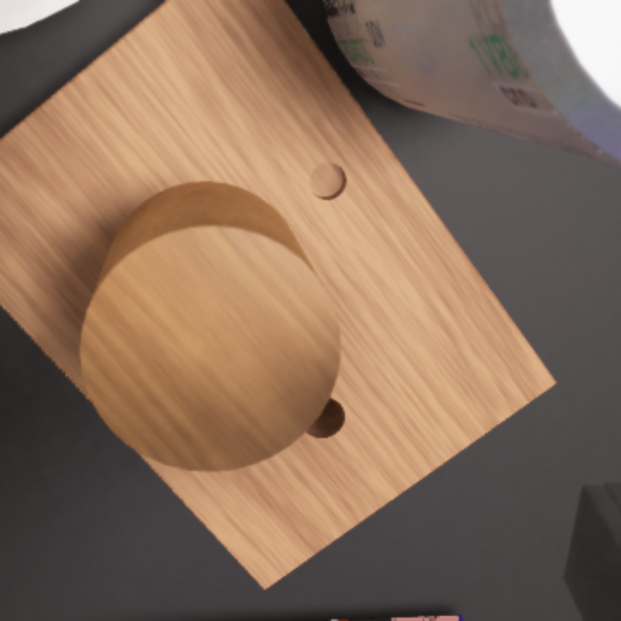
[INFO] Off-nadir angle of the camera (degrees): 19 degrees
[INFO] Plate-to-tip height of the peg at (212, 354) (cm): 5 centimeters
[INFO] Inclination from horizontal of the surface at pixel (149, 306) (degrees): 0 degrees
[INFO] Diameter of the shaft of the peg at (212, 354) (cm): 5 centimeters
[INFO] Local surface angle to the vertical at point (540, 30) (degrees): 45 degrees
